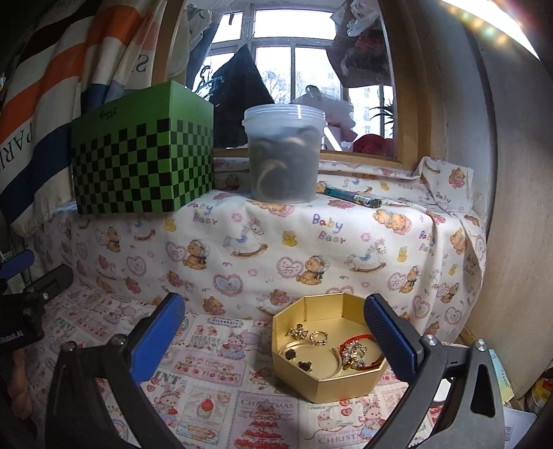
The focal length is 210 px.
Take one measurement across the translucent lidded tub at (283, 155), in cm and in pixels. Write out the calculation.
Physical size ~ 7.9 cm
Edge pixels: (248, 154), (320, 152)
Size in pixels = sqrt((320 - 248)**2 + (154 - 152)**2) = 72 px
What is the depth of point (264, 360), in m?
0.190
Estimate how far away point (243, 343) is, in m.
0.211
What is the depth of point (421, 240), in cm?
20.7
